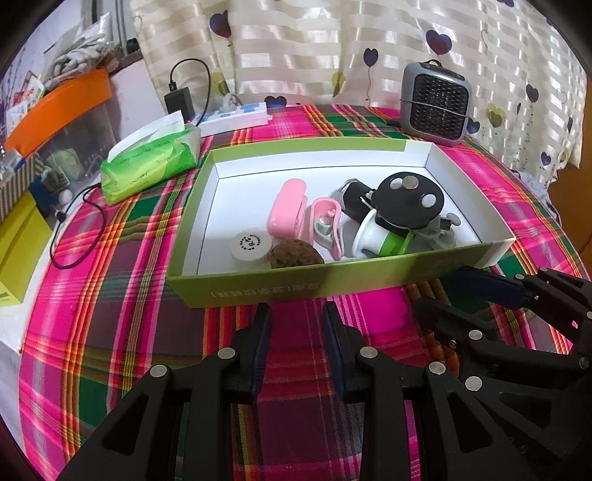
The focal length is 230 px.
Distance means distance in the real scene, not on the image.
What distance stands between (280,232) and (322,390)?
0.099 meters

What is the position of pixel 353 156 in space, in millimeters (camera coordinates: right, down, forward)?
(59, -96, 213)

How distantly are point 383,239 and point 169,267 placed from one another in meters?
0.123

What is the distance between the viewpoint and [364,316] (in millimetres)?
125

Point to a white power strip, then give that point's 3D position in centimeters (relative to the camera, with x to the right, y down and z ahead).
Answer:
(236, 118), at (-9.6, -21.5, 31.7)

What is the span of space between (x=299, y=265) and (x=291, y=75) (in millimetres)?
420

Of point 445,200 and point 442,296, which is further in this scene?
point 445,200

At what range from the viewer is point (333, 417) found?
0.090 metres

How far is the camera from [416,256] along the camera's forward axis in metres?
0.107

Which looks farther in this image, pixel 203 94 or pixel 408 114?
pixel 203 94

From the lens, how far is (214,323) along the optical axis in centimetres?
12.6

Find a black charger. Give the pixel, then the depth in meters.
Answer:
(179, 99), 0.283 meters

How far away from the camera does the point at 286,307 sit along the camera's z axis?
13.1 centimetres

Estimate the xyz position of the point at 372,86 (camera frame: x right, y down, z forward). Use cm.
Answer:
(16.5, -35.3, 37.5)

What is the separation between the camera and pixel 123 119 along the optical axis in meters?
0.348

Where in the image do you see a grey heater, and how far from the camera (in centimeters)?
[437,103], 24.2 centimeters

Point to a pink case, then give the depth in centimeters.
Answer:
(286, 211), 15.1 centimeters

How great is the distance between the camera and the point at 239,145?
196mm

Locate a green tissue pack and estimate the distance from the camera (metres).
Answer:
(151,162), 0.217 metres

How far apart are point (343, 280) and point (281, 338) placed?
0.152 feet

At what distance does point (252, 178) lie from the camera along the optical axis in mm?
216

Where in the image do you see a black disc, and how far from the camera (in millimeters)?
[407,199], 123 millimeters

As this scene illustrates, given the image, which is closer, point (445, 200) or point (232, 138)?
point (445, 200)
